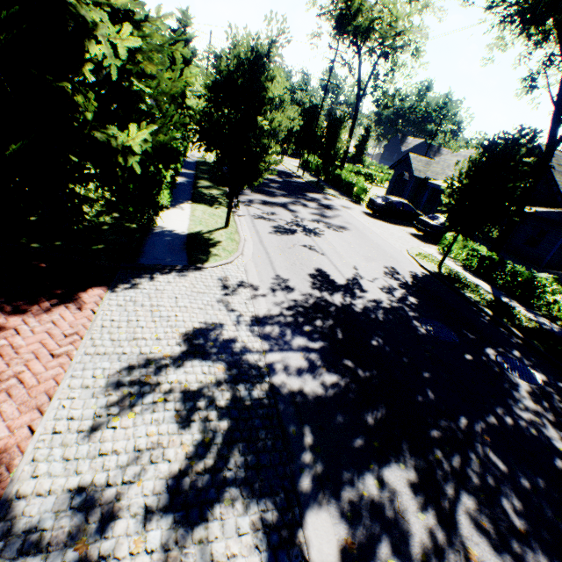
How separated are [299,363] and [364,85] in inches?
1482

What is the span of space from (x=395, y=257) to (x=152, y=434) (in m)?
12.9

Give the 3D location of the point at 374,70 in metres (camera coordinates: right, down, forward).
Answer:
(11.19, -25.17, 33.62)

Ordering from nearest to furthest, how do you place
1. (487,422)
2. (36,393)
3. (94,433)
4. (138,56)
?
(94,433), (36,393), (487,422), (138,56)

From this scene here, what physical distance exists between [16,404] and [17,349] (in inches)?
42.3

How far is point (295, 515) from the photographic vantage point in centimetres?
349

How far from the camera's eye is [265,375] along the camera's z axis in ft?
17.5

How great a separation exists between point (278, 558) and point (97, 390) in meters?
3.31

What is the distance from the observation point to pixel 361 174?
4362 centimetres

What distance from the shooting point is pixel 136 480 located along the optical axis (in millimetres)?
3379

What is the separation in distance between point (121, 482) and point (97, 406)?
1.20 metres

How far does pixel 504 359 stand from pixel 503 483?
14.9ft

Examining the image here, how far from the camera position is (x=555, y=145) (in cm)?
1310

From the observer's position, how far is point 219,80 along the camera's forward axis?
798 centimetres

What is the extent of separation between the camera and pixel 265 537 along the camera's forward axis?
126 inches

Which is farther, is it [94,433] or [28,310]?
[28,310]

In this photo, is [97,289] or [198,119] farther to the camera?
[198,119]

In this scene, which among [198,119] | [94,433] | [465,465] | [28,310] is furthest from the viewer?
[198,119]

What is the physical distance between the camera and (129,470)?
3459 mm

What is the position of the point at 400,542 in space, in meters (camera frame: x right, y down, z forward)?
(1.50, 3.28, 3.53)

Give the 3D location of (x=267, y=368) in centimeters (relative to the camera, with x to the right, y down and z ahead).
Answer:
(-27, 170, 548)

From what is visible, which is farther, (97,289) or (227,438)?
(97,289)

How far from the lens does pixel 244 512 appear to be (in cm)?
336
